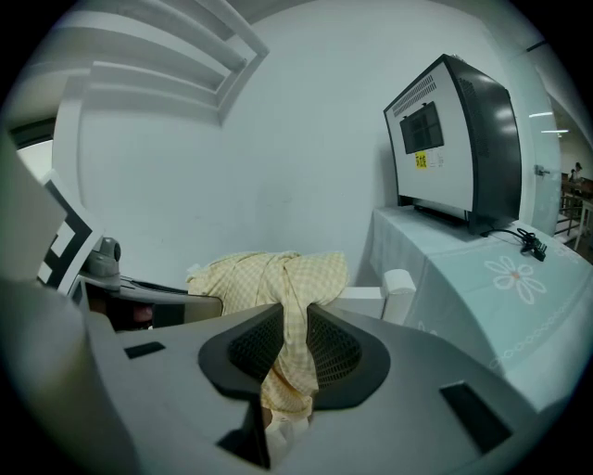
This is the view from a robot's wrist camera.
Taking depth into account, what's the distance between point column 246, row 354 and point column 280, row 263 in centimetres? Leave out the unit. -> 7.7
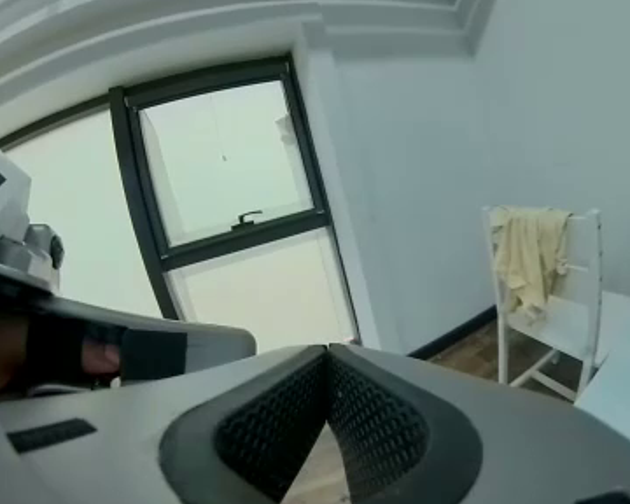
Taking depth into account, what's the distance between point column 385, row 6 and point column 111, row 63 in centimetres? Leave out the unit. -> 137.6
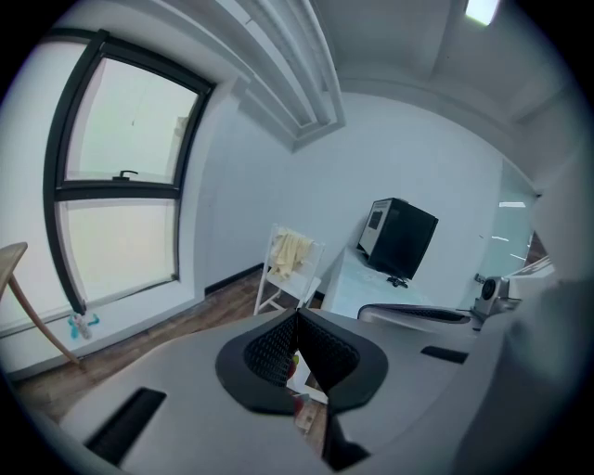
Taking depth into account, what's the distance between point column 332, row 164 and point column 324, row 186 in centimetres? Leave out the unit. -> 25.5
